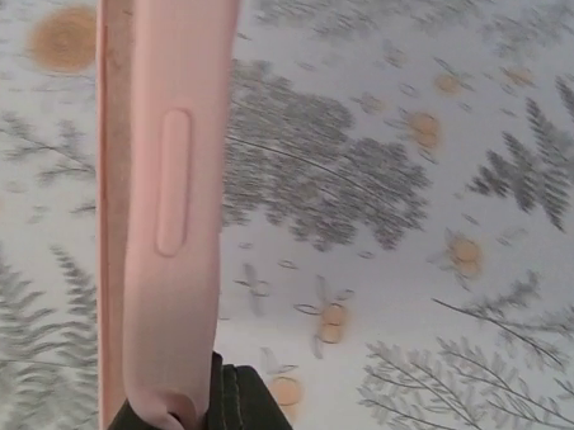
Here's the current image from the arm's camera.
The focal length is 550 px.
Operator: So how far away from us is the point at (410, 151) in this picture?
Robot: 256 millimetres
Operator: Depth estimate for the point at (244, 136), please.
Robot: 252 millimetres
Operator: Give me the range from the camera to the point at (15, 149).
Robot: 242 millimetres
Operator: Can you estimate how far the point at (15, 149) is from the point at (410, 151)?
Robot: 183 millimetres
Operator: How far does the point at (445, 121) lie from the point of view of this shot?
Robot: 262 millimetres
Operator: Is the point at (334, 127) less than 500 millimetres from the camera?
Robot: yep
